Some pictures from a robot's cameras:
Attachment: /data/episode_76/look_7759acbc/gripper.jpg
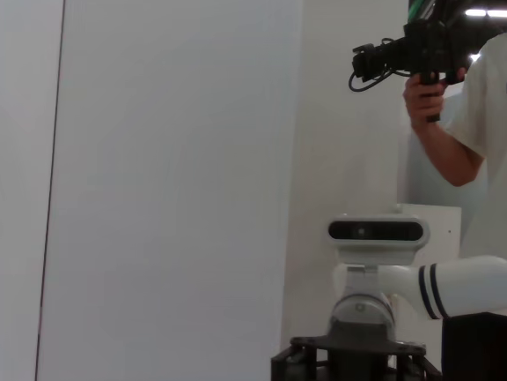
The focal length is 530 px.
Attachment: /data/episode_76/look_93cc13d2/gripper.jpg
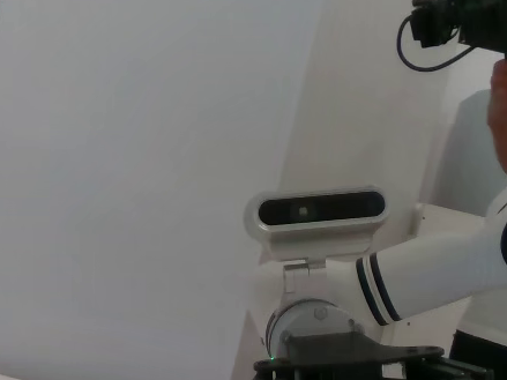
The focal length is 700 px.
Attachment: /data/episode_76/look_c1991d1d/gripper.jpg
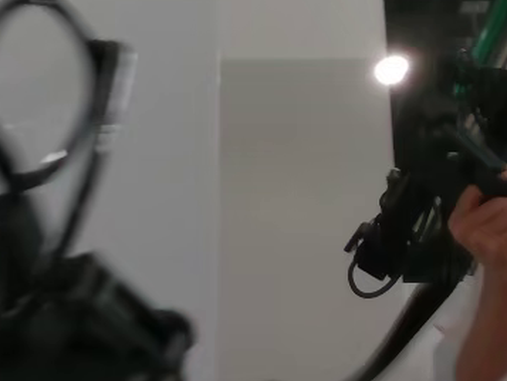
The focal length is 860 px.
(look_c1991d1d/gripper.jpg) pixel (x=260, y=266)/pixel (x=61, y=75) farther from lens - Pixel (x=260, y=266)
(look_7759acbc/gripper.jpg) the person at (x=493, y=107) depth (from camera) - 1.12 metres
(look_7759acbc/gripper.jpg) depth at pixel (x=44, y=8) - 0.83 metres
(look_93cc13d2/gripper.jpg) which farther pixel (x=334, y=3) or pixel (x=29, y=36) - Pixel (x=334, y=3)
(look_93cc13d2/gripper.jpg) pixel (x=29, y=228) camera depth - 0.91 metres
